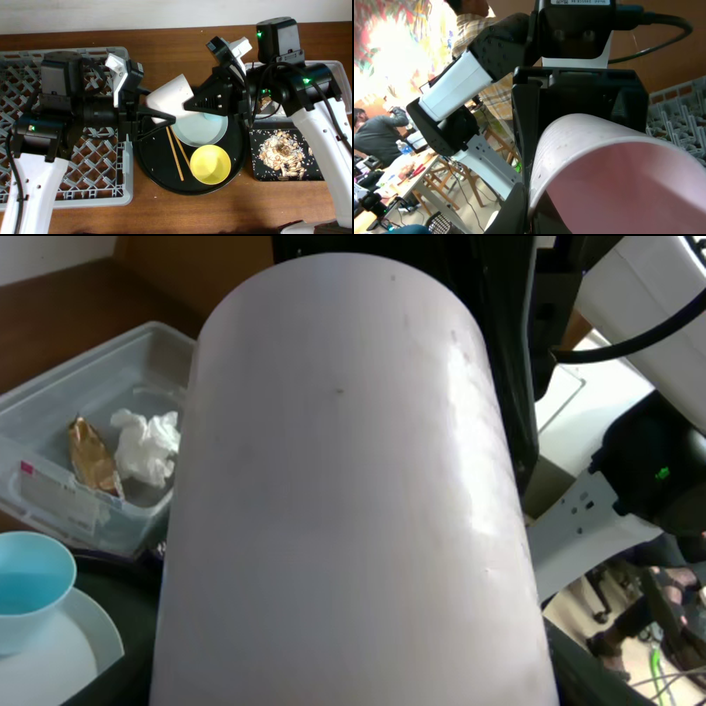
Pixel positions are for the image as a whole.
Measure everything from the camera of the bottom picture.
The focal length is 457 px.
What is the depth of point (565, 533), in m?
0.394
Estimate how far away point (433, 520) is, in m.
0.071
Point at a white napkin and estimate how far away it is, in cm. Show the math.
Pixel: (148, 443)
Edge pixels: (141, 483), (145, 416)
Span in the image = sqrt((145 - 141)**2 + (483 - 416)**2) = 67 px
True span ~ 8.3 cm
Depth = focal length * true span / span in the image = 457 * 8.3 / 67 = 56.6 cm
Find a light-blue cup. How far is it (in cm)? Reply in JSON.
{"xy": [11, 590], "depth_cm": 37.7}
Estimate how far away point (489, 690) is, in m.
0.063
